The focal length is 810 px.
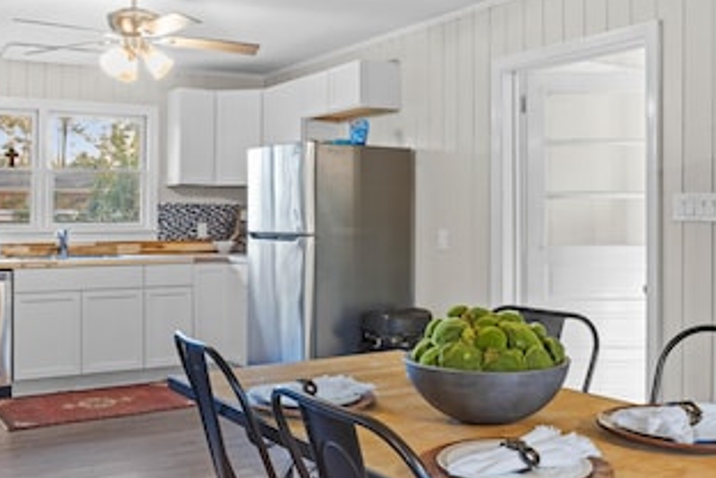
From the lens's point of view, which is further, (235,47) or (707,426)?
(235,47)

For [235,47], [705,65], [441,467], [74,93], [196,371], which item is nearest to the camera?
[441,467]

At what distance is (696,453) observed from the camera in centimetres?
166

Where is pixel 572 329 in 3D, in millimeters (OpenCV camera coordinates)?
(1107, 469, 4333)

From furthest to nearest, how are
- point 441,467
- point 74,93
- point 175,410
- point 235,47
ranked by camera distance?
1. point 74,93
2. point 175,410
3. point 235,47
4. point 441,467

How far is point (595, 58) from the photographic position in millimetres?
3977

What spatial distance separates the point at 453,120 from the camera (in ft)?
15.4

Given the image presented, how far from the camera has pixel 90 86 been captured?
6.07 m

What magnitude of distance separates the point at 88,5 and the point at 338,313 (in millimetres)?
2279

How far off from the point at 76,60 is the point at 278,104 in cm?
151

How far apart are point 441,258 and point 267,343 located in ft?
4.41

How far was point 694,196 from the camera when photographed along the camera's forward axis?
11.3ft

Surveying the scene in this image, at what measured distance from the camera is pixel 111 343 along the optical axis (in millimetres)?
5467

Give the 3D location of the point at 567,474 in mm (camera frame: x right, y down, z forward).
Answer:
(350, 395, 1405)

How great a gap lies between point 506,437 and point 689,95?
7.47 feet

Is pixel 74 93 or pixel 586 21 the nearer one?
pixel 586 21

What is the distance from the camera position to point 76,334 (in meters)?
5.34

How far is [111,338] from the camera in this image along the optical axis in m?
5.47

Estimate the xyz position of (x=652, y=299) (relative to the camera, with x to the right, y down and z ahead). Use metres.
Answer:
(1.27, 0.26, 3.62)

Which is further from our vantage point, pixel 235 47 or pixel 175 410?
pixel 175 410

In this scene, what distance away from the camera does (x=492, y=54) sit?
4.40m

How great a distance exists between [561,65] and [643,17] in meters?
0.58

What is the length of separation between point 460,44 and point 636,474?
3457 millimetres
